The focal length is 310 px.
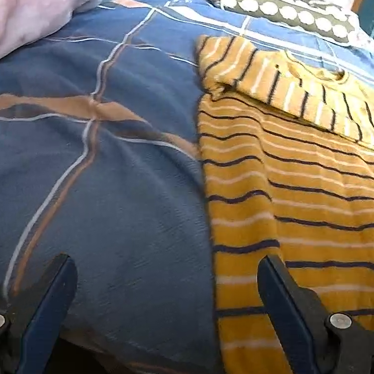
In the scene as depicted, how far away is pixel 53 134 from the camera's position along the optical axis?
0.248 m

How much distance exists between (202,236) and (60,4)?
38.5 centimetres

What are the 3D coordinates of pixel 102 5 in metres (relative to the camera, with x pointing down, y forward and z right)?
(-0.368, 0.521, -0.166)

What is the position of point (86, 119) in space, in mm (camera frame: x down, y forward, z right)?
(-64, 271, -95)

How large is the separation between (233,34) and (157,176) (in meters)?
0.449

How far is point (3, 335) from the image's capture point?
62 mm

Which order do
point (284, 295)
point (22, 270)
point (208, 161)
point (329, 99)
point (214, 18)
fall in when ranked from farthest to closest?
1. point (214, 18)
2. point (329, 99)
3. point (208, 161)
4. point (22, 270)
5. point (284, 295)

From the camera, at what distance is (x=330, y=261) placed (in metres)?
0.210

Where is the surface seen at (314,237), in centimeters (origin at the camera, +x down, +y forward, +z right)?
(4.0, 22.3, 10.0)

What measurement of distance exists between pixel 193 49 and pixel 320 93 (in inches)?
8.26

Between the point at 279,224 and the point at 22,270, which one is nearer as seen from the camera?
the point at 22,270

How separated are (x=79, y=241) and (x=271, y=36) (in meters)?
0.604

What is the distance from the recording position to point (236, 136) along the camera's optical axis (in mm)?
280

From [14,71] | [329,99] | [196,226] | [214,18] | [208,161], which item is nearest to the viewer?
[196,226]

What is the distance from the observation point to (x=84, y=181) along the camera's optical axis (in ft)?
0.712

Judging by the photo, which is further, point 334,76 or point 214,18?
point 214,18

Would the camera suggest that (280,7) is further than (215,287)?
Yes

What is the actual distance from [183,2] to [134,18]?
18.6 centimetres

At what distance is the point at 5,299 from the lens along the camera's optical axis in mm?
156

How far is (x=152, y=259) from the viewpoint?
0.190 m

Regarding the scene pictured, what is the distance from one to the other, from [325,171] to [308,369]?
25.8 centimetres

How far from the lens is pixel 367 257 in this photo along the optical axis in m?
0.218

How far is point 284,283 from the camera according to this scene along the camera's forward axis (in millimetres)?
92
